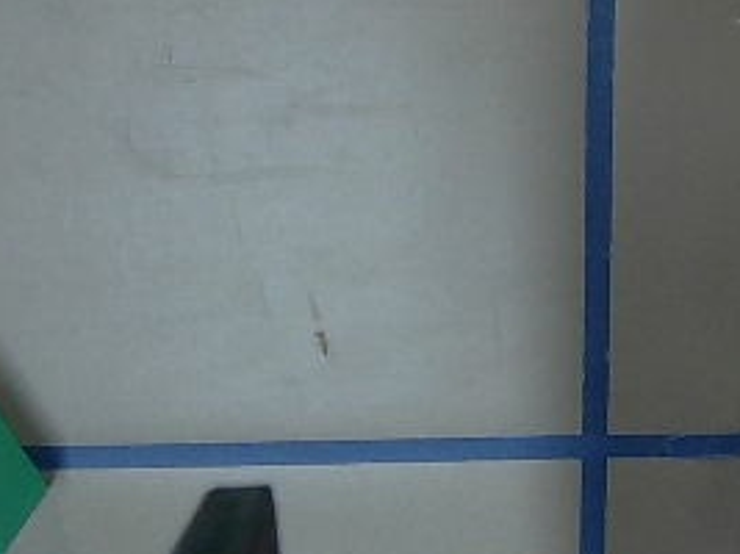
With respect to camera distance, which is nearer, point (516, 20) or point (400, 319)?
point (516, 20)

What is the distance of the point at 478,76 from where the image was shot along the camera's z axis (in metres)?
0.456

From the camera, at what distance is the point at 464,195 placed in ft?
1.542

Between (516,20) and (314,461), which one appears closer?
(516,20)

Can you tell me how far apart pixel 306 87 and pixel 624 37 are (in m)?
0.114

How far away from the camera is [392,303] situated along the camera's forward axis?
0.486 m

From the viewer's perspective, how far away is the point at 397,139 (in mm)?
466

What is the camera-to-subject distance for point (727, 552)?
0.505m

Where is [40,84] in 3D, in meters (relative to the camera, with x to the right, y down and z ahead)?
(-0.114, -0.068, 0.473)

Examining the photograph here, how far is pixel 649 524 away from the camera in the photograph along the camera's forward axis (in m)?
0.504

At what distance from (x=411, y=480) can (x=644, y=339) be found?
0.105 m

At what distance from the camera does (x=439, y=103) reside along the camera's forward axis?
46.0 centimetres

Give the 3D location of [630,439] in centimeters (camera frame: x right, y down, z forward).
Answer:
(10.0, 6.3, 49.4)

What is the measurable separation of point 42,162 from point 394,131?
12.5 centimetres

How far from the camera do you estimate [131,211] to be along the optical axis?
48.4cm

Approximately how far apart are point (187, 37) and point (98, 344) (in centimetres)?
12.1

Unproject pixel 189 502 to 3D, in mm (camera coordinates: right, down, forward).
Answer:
(-67, 86, 520)

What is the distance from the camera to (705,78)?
447 millimetres

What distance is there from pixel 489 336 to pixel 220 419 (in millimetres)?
106

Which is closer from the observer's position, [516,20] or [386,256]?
[516,20]

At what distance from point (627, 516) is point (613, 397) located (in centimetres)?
5.1
